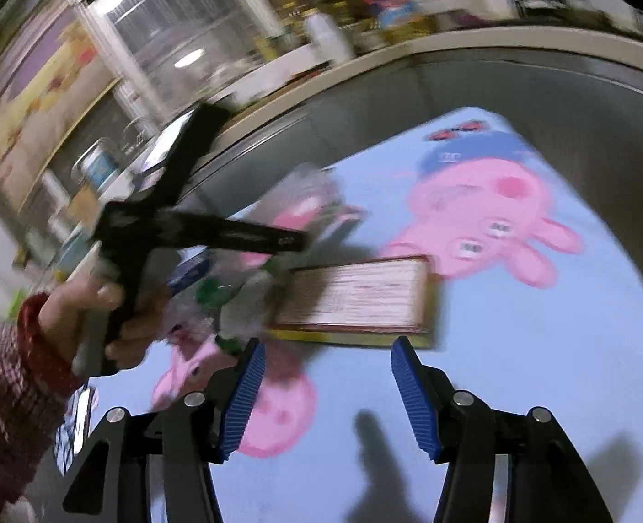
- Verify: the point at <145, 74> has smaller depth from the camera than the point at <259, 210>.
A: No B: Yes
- A
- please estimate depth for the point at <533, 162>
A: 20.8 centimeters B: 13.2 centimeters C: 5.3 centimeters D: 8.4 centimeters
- A
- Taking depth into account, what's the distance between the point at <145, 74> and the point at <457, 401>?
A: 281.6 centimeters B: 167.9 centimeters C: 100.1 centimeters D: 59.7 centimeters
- B
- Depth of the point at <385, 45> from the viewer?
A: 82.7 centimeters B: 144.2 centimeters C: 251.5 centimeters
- A
